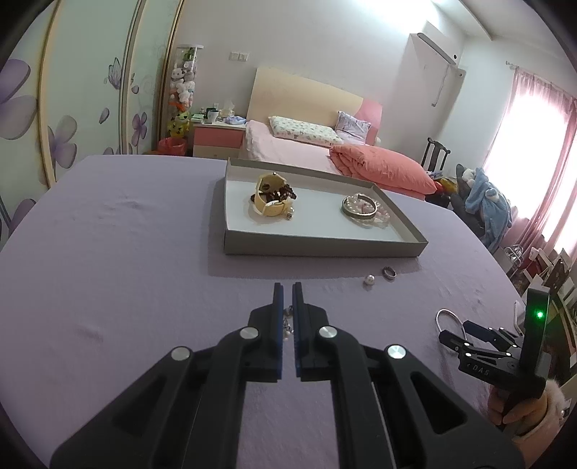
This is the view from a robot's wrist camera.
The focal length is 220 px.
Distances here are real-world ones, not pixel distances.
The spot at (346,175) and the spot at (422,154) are 7 feet apart.
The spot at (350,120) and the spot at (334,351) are 8 feet apart.
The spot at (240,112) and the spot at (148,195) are 7 feet apart.
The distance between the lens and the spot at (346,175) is 5 feet.
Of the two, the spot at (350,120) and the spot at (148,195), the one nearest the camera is the spot at (148,195).
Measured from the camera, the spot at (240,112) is 6 feet away.
